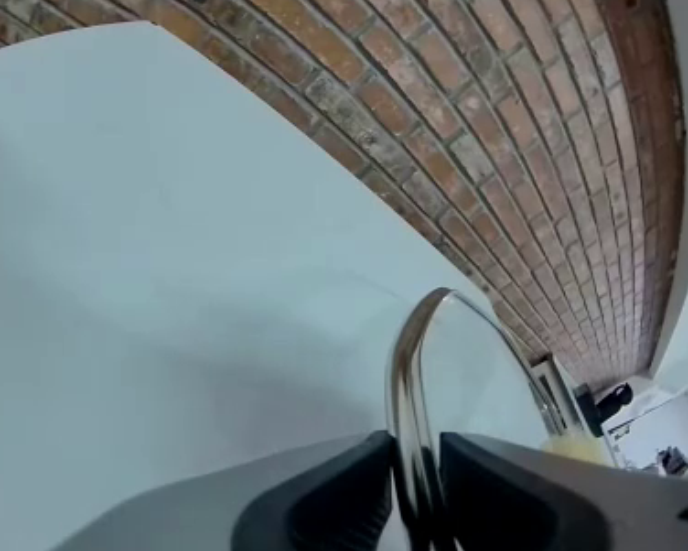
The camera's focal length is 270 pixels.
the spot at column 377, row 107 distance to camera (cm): 45
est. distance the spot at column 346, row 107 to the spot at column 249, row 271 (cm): 40
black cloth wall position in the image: Can't see any black cloth wall.
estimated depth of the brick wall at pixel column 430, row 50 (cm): 38
